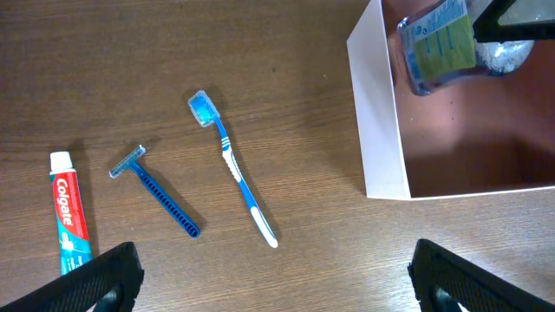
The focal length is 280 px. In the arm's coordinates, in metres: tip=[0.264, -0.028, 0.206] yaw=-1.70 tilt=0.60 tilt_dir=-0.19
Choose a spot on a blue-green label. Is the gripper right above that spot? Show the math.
Blue-green label: at (442, 43)
Going straight down, the gripper lands at: (269, 215)
Error right in the picture ≈ 0.138 m
Error up in the picture ≈ 0.145 m
Picture right, in the arm's axes = (cos(yaw), sin(yaw)) = (cos(-1.70), sin(-1.70)) = (-0.129, -0.992)
Picture up, in the arm's axes = (-sin(yaw), cos(yaw)) = (0.992, -0.129)
Move = error right × picture right + error up × picture up = 0.138 × (-0.129, -0.992) + 0.145 × (0.992, -0.129) = (0.126, -0.156) m
Target = tip + move = (0.264, -0.028) + (0.126, -0.156) = (0.390, -0.184) m
Distance to move = √(0.126² + (-0.156)²) = 0.201 m
Lined up (within 0.02 m)? 0.201 ≥ 0.02, so no
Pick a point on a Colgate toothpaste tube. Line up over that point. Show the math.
Colgate toothpaste tube: at (70, 212)
Going straight down, the gripper lands at: (269, 215)
Error right in the picture ≈ -0.203 m
Error up in the picture ≈ 0.004 m
Picture right, in the arm's axes = (cos(yaw), sin(yaw)) = (cos(-1.70), sin(-1.70)) = (-0.129, -0.992)
Picture up, in the arm's axes = (-sin(yaw), cos(yaw)) = (0.992, -0.129)
Move = error right × picture right + error up × picture up = -0.203 × (-0.129, -0.992) + 0.004 × (0.992, -0.129) = (0.030, 0.201) m
Target = tip + move = (0.264, -0.028) + (0.030, 0.201) = (0.294, 0.173) m
Distance to move = √(0.030² + 0.201²) = 0.203 m
Already lined up (within 0.02 m)? 0.203 ≥ 0.02, so no
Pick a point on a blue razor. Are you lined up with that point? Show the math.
Blue razor: at (156, 191)
Going straight down, the gripper lands at: (269, 215)
Error right in the picture ≈ -0.122 m
Error up in the picture ≈ 0.026 m
Picture right, in the arm's axes = (cos(yaw), sin(yaw)) = (cos(-1.70), sin(-1.70)) = (-0.129, -0.992)
Picture up, in the arm's axes = (-sin(yaw), cos(yaw)) = (0.992, -0.129)
Move = error right × picture right + error up × picture up = -0.122 × (-0.129, -0.992) + 0.026 × (0.992, -0.129) = (0.042, 0.118) m
Target = tip + move = (0.264, -0.028) + (0.042, 0.118) = (0.306, 0.090) m
Distance to move = √(0.042² + 0.118²) = 0.125 m
Lined up (within 0.02 m)? 0.125 ≥ 0.02, so no
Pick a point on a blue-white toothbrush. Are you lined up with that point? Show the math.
Blue-white toothbrush: at (231, 169)
Going straight down, the gripper lands at: (269, 215)
Error right in the picture ≈ -0.042 m
Error up in the picture ≈ 0.050 m
Picture right, in the arm's axes = (cos(yaw), sin(yaw)) = (cos(-1.70), sin(-1.70)) = (-0.129, -0.992)
Picture up, in the arm's axes = (-sin(yaw), cos(yaw)) = (0.992, -0.129)
Move = error right × picture right + error up × picture up = -0.042 × (-0.129, -0.992) + 0.050 × (0.992, -0.129) = (0.055, 0.035) m
Target = tip + move = (0.264, -0.028) + (0.055, 0.035) = (0.319, 0.007) m
Distance to move = √(0.055² + 0.035²) = 0.065 m
Lined up (within 0.02 m)? 0.065 ≥ 0.02, so no
